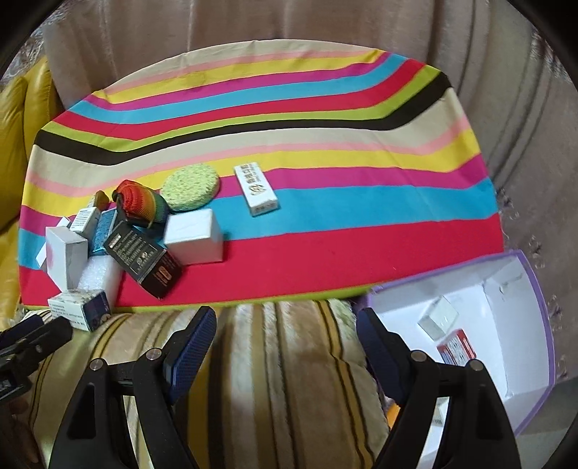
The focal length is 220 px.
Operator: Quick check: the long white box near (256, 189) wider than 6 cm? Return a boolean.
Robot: False
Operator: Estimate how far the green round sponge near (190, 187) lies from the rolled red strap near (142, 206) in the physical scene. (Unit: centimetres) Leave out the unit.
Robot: 7.3
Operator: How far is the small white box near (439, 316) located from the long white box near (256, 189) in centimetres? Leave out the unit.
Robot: 28.0
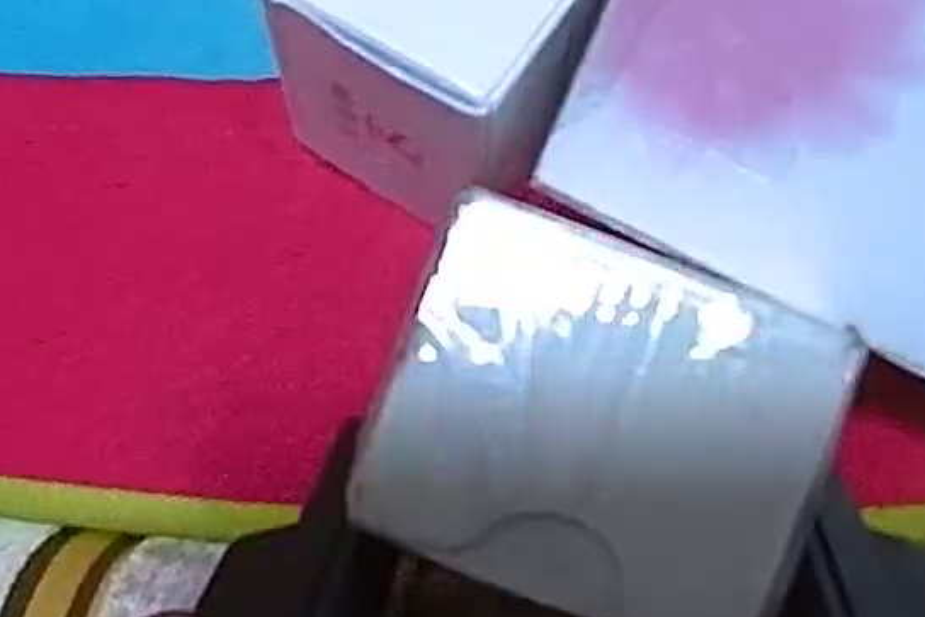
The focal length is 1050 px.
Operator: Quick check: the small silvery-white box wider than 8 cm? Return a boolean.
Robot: False
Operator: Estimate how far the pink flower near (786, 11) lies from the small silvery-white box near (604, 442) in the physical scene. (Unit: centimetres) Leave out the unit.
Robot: 5.6
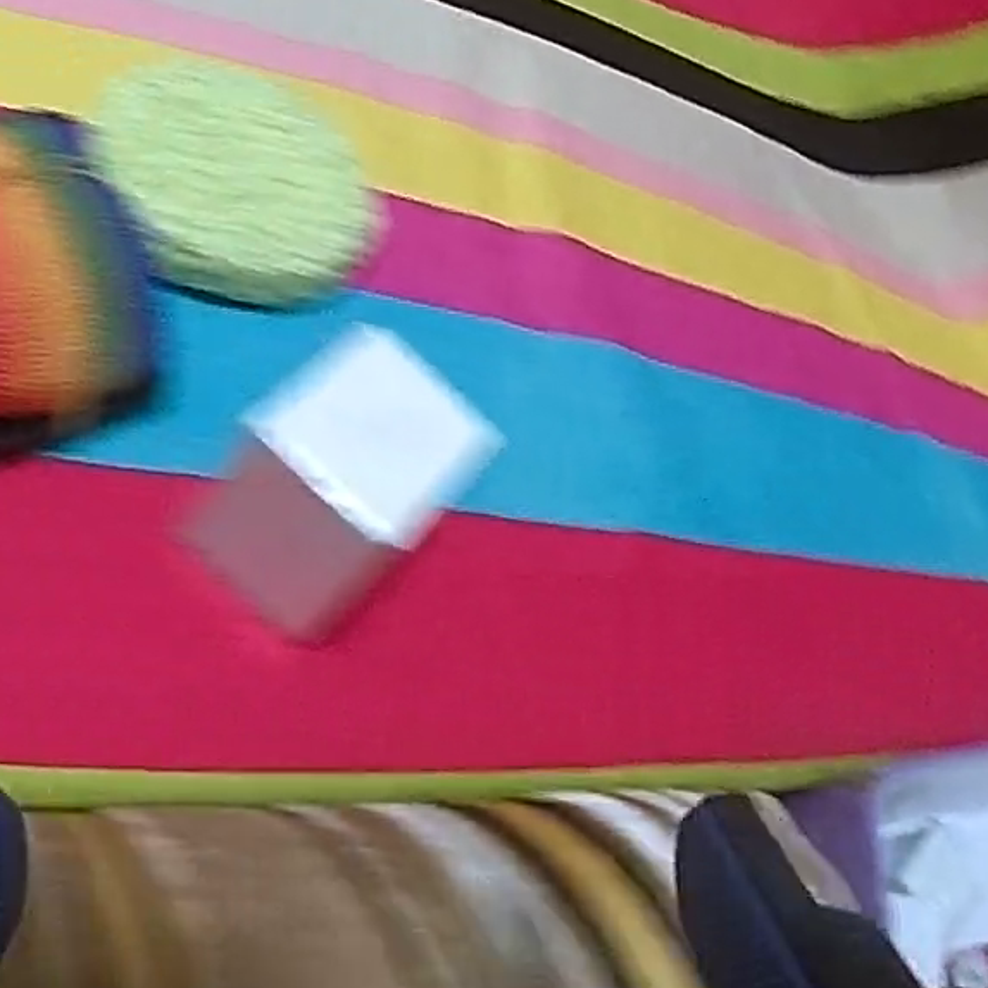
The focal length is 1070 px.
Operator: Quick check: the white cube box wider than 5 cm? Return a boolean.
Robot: False
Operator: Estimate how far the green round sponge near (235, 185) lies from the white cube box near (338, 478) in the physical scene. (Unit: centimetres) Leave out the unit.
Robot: 10.4
